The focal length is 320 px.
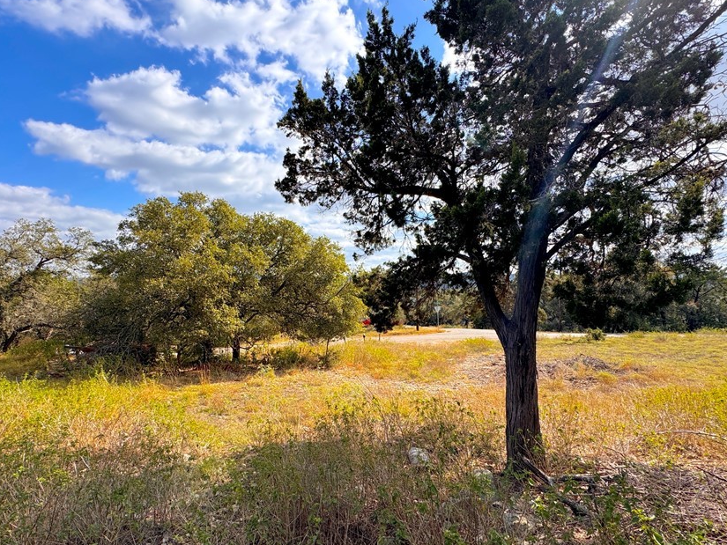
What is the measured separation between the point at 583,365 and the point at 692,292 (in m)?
12.1

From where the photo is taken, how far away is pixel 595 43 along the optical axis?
3563 mm

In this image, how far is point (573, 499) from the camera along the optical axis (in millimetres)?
3146

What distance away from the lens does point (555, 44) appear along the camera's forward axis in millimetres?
3787

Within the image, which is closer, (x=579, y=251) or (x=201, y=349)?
(x=579, y=251)

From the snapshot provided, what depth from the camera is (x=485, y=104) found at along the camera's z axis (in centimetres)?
378

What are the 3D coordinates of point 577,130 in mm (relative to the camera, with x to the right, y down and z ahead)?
(2494, -1632, 4141)

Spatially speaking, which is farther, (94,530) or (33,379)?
(33,379)

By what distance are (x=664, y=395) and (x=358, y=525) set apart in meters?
7.66

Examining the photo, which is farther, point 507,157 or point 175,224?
point 175,224

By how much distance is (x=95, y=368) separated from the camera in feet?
29.2

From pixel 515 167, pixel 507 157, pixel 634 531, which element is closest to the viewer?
pixel 634 531

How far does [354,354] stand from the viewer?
49.8 ft

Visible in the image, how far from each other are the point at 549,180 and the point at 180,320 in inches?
418

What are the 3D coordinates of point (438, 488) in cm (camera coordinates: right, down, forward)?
(64, 190, 273)

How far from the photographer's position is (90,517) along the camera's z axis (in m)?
2.42

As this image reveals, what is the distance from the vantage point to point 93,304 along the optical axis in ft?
34.9

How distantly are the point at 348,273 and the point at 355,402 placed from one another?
26.7ft

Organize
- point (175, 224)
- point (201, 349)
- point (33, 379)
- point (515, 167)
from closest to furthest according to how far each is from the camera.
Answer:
point (515, 167), point (33, 379), point (175, 224), point (201, 349)

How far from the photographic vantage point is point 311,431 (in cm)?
479

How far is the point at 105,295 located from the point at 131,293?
2.33 meters

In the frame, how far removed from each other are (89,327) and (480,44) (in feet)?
43.5

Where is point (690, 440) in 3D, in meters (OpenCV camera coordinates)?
(4.41, 2.32, 4.49)
